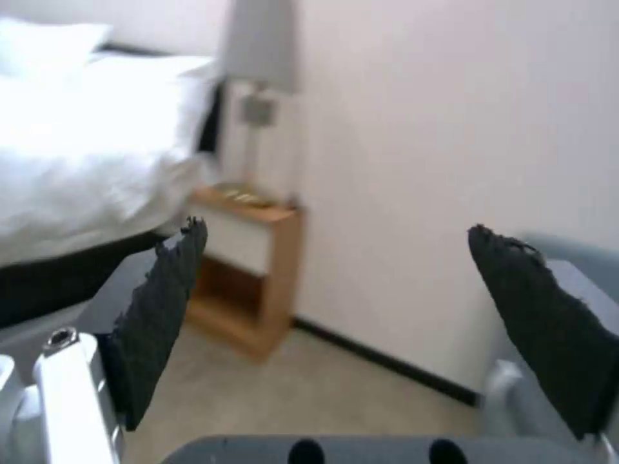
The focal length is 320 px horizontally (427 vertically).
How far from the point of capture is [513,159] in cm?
113.8

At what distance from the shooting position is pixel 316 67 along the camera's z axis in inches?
53.45

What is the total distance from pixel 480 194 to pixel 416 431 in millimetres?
691

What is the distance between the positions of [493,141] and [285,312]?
967 mm

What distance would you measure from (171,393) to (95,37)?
1.443m

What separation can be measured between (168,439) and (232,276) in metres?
0.689

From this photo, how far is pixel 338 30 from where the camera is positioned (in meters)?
1.309

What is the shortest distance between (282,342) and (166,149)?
768 mm

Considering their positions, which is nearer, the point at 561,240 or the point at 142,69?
the point at 561,240

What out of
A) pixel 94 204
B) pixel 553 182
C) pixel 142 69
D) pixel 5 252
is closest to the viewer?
pixel 5 252

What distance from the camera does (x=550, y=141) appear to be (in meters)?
1.093

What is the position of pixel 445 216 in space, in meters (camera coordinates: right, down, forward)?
(0.533, -0.049, 1.236)

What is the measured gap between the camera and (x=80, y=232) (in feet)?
2.895

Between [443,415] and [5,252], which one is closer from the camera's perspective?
[5,252]

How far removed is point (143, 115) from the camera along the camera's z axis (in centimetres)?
127.1

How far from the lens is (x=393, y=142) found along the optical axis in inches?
50.42

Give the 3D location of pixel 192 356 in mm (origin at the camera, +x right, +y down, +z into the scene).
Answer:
(-441, 348, 1170)

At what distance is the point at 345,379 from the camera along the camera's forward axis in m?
1.254

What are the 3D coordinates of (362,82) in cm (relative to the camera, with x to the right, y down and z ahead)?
(21.5, -46.5, 129.7)

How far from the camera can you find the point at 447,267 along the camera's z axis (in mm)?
1252

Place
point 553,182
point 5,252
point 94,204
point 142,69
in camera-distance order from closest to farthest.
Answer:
point 5,252 < point 94,204 < point 553,182 < point 142,69

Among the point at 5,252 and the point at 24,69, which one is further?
the point at 24,69

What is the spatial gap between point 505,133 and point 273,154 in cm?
94.6
